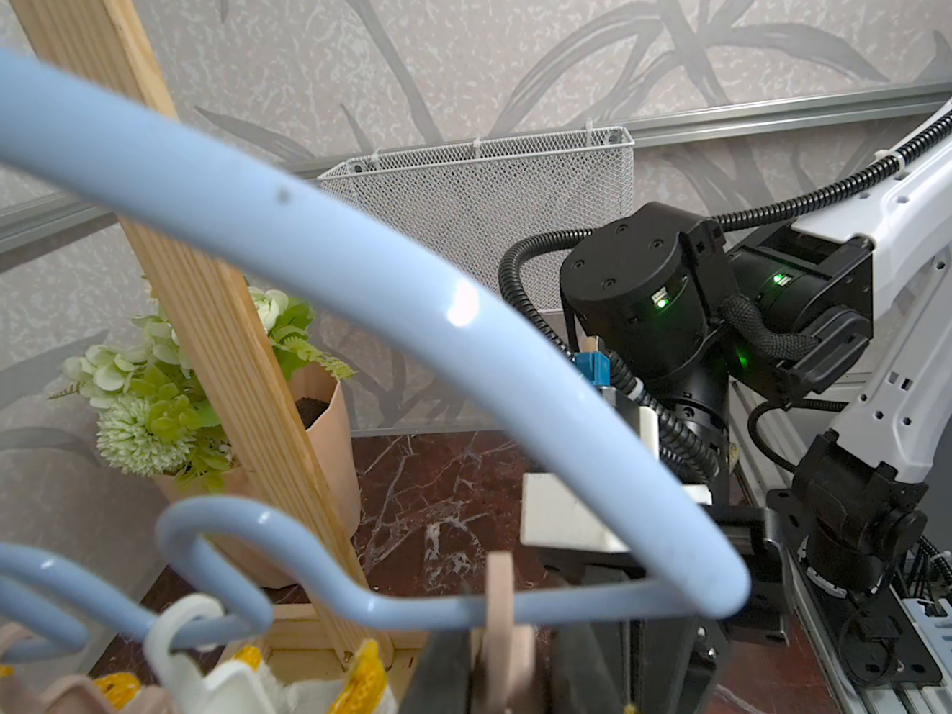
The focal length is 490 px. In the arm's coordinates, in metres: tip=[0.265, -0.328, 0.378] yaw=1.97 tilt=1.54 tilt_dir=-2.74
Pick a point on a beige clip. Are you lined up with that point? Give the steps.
Beige clip: at (502, 658)
Where the gripper would land if lowered vertically: (514, 621)
Gap right in the image ≈ 0.000 m
Gap up in the image ≈ -0.015 m
Image right, in the arm's axes = (cos(yaw), sin(yaw)) = (cos(1.97), sin(1.97)) = (-0.389, 0.921)
Image up, in the arm's axes = (-sin(yaw), cos(yaw)) = (-0.921, -0.389)
Move = gap right × image right + gap up × image up = 0.000 × (-0.389, 0.921) + (-0.015) × (-0.921, -0.389) = (0.014, 0.006) m
New position = tip + move = (0.265, -0.328) + (0.014, 0.006) = (0.279, -0.322) m
Length of the move = √(0.014² + 0.006²) = 0.015 m
Lined up (within 0.02 m)? 0.015 < 0.02, so yes
